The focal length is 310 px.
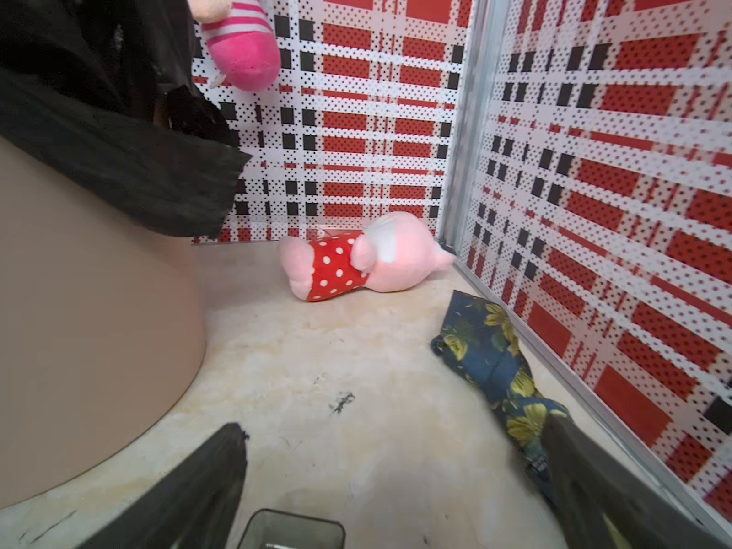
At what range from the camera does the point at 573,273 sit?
0.35 metres

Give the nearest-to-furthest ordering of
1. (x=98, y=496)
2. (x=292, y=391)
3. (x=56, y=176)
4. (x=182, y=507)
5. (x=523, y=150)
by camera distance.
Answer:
(x=182, y=507), (x=56, y=176), (x=98, y=496), (x=292, y=391), (x=523, y=150)

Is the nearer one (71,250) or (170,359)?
(71,250)

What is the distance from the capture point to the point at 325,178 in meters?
0.52

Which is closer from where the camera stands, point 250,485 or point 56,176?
point 56,176

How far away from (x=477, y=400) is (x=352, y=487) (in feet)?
0.41

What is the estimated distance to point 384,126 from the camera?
1.643ft

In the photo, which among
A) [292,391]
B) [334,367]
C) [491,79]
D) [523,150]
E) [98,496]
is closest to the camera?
[98,496]

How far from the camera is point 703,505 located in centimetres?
23.3

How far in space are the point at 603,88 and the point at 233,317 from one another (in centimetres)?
45.0

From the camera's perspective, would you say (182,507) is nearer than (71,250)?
Yes

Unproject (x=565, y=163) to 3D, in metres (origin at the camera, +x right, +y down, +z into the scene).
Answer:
(0.241, -0.125, 0.349)

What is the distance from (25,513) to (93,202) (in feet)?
0.56

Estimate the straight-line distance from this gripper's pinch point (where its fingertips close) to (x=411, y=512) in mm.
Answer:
133

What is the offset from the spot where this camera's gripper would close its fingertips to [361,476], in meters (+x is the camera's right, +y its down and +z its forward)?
(-0.011, 0.078, 0.115)

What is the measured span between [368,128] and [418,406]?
40.5 centimetres

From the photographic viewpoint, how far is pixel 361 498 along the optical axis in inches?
7.82

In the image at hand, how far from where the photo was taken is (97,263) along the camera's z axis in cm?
17.2

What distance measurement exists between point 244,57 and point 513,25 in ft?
1.21

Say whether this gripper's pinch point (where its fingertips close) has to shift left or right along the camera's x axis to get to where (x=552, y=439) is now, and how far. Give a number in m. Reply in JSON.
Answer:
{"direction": "right", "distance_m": 0.043}

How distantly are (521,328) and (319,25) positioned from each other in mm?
486

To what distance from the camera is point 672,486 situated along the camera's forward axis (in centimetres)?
24.6

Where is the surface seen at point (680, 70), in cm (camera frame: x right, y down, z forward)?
(26.6, -16.1, 23.5)

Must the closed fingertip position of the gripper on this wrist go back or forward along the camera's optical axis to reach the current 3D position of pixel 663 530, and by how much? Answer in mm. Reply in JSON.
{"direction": "back", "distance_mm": 47}

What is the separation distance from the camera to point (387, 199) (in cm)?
55.6

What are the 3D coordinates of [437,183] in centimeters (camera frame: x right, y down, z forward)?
(13.5, -15.9, 56.1)

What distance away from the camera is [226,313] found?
346 mm
